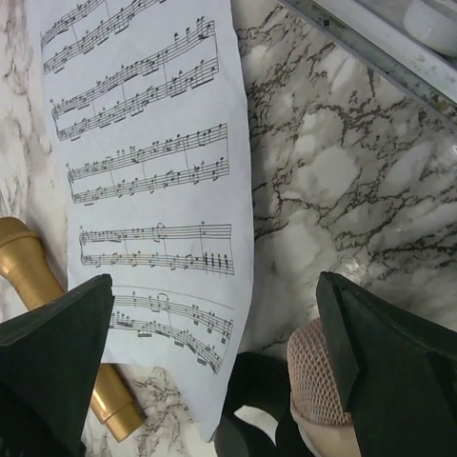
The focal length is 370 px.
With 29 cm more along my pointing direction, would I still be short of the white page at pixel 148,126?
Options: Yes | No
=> No
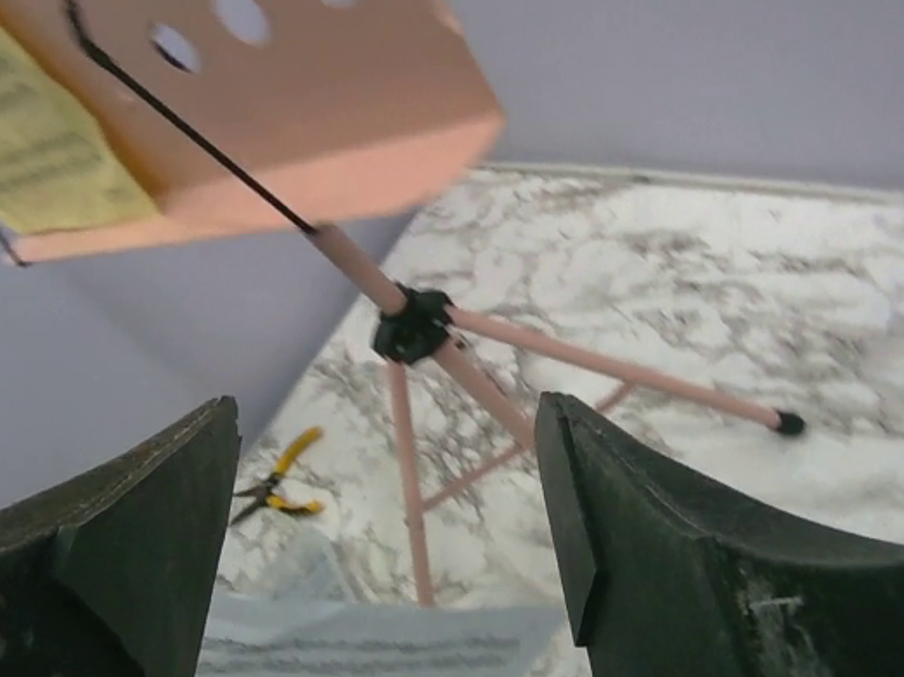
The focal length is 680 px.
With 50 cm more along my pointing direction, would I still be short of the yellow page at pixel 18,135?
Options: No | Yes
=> No
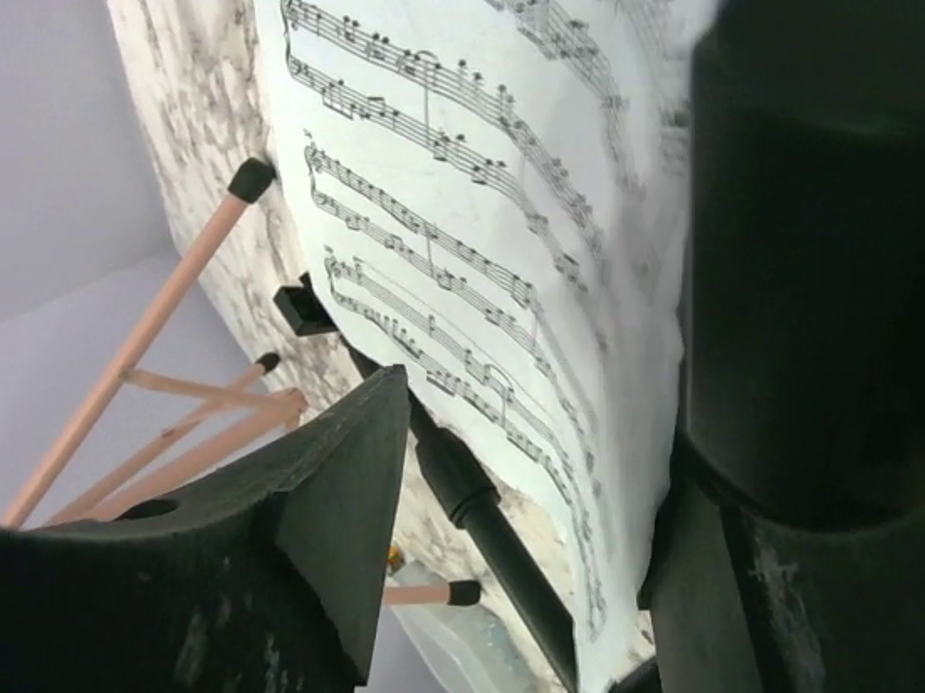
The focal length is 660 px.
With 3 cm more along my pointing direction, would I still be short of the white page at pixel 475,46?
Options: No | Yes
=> Yes
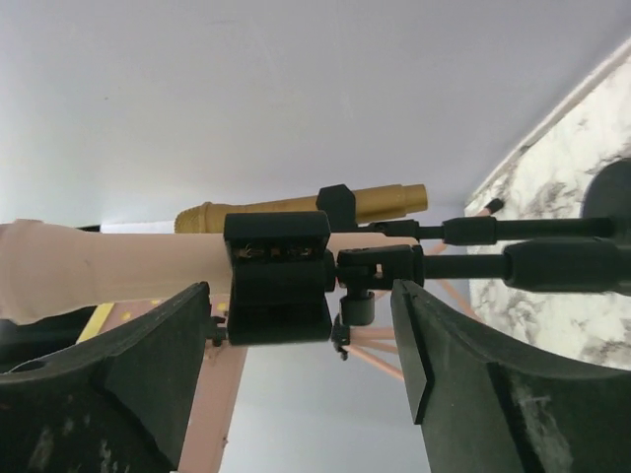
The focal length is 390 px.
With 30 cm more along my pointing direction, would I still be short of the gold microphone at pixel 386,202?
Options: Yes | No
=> No
